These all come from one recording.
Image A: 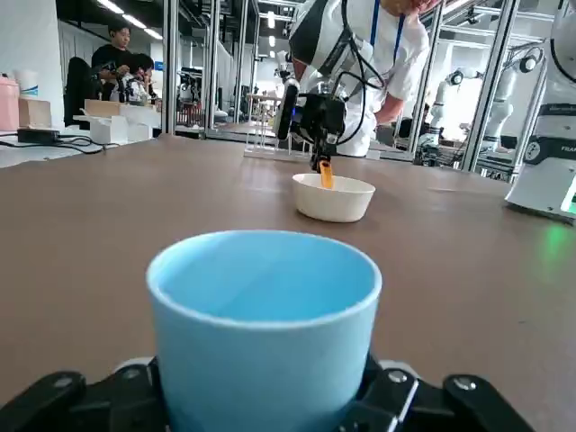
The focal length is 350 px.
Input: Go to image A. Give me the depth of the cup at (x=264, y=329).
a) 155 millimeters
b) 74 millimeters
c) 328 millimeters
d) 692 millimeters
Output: b
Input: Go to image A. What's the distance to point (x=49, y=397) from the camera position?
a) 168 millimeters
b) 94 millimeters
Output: b
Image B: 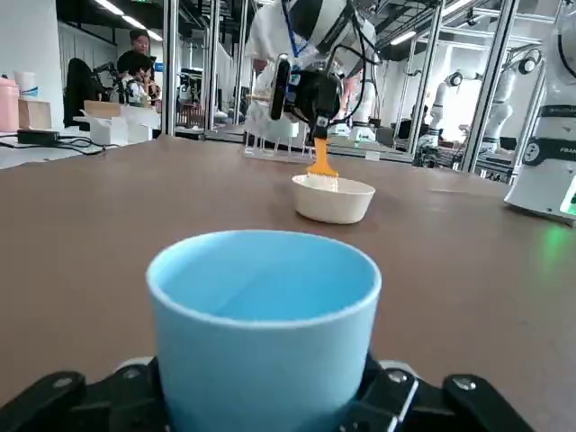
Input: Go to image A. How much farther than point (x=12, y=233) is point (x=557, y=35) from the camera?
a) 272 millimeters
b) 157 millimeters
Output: a
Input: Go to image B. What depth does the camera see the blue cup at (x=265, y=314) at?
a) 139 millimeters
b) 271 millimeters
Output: a
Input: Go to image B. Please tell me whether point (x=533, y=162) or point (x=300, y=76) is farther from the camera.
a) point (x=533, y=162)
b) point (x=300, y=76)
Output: a
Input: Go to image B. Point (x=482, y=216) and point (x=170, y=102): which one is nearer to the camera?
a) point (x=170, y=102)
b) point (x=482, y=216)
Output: b
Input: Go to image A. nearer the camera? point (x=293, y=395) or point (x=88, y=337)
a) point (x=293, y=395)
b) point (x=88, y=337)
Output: a
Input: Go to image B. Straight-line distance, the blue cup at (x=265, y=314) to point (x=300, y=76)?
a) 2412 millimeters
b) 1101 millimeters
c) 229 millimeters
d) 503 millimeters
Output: d
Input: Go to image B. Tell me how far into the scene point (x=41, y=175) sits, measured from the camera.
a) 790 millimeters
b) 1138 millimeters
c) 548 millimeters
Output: c
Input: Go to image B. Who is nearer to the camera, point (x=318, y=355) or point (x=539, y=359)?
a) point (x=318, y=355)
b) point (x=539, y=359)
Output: a
